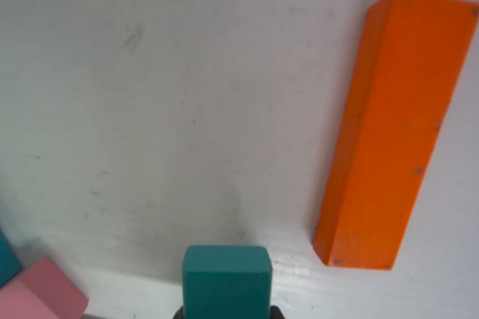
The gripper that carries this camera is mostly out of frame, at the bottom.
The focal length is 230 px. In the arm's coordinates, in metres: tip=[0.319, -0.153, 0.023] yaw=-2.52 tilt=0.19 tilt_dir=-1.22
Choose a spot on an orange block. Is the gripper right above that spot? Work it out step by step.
Orange block: at (395, 134)
Spot straight below the gripper: (229, 318)
Offset right in the image ≈ 0.058 m
Offset up in the image ≈ 0.069 m
Image right, in the arm's axes = (cos(yaw), sin(yaw)) = (cos(-2.52), sin(-2.52)) = (-0.813, -0.582)
Image up, in the arm's axes = (-sin(yaw), cos(yaw)) = (0.582, -0.813)
Move = offset right × image right + offset up × image up = 0.058 × (-0.813, -0.582) + 0.069 × (0.582, -0.813) = (-0.007, -0.090) m
New position = tip + move = (0.319, -0.153) + (-0.007, -0.090) = (0.312, -0.243) m
Length of the move = √((-0.007)² + (-0.090)²) = 0.090 m
Lined up (within 0.02 m)? 0.090 ≥ 0.02, so no
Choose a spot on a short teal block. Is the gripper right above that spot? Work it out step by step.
Short teal block: at (225, 298)
Spot straight below the gripper: (229, 318)
Offset right in the image ≈ -0.002 m
Offset up in the image ≈ 0.021 m
Image right, in the arm's axes = (cos(yaw), sin(yaw)) = (cos(-2.52), sin(-2.52)) = (-0.813, -0.582)
Image up, in the arm's axes = (-sin(yaw), cos(yaw)) = (0.582, -0.813)
Move = offset right × image right + offset up × image up = -0.002 × (-0.813, -0.582) + 0.021 × (0.582, -0.813) = (0.014, -0.016) m
New position = tip + move = (0.319, -0.153) + (0.014, -0.016) = (0.333, -0.169) m
Length of the move = √(0.014² + (-0.016)²) = 0.021 m
Lined up (within 0.02 m)? 0.021 ≥ 0.02, so no
